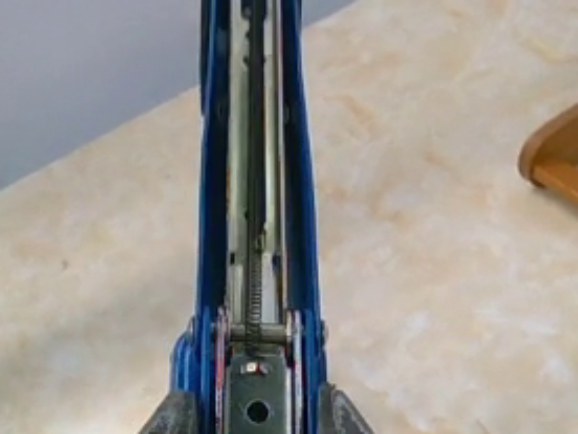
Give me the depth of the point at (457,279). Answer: The point at (457,279) sits about 51.1 centimeters away.
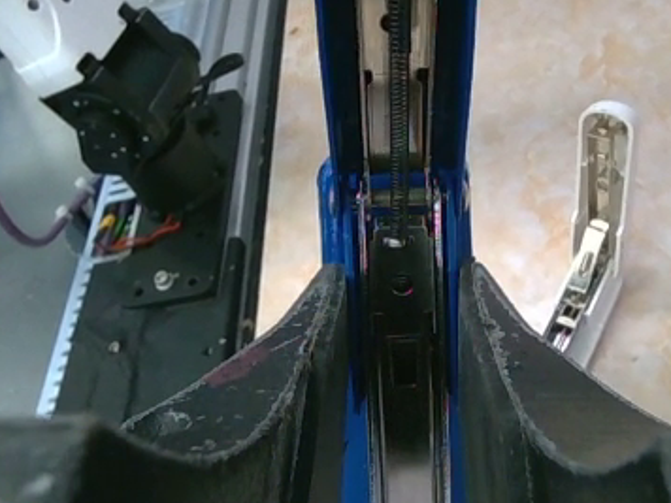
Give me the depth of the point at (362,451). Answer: The point at (362,451) sits about 14.8 centimeters away.
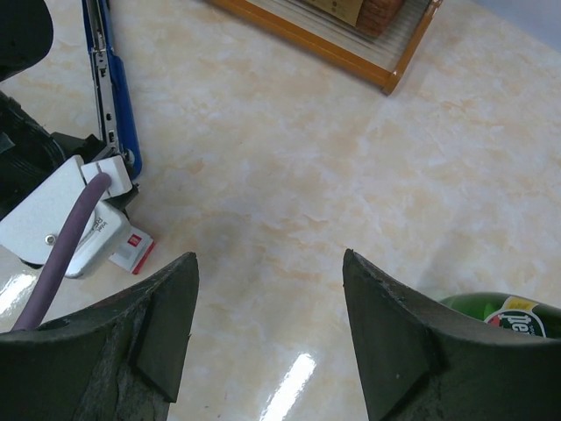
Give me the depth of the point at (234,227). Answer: The point at (234,227) sits about 34.9 centimeters away.
